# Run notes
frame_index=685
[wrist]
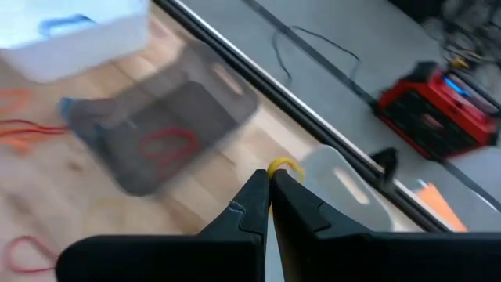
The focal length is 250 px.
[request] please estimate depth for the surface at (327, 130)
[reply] 419 mm
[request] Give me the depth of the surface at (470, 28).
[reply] 2269 mm
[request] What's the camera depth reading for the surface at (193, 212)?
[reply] 338 mm
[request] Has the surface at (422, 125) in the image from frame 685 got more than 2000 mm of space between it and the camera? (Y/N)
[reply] N
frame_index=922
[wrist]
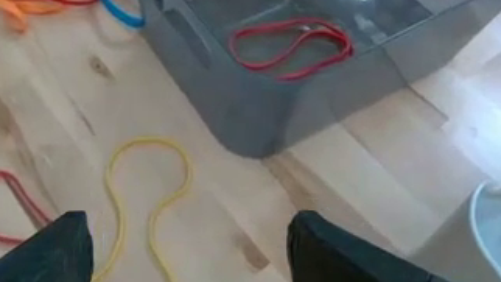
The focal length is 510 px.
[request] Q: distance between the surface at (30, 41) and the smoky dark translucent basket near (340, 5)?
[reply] 206 mm
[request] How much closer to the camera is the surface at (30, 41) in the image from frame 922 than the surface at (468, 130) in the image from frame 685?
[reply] 957 mm
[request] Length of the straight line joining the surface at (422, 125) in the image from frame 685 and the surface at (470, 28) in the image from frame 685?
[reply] 1609 mm
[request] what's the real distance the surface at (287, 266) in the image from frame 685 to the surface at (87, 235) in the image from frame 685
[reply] 308 mm
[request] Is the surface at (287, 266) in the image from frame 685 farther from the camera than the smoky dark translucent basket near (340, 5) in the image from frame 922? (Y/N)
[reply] N
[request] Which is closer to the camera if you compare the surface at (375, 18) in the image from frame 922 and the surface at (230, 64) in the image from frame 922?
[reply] The surface at (230, 64) in the image from frame 922
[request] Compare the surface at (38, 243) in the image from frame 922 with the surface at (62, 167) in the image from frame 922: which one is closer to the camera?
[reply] The surface at (38, 243) in the image from frame 922
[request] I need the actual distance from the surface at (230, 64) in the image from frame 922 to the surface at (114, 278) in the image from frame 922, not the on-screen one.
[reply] 117 mm
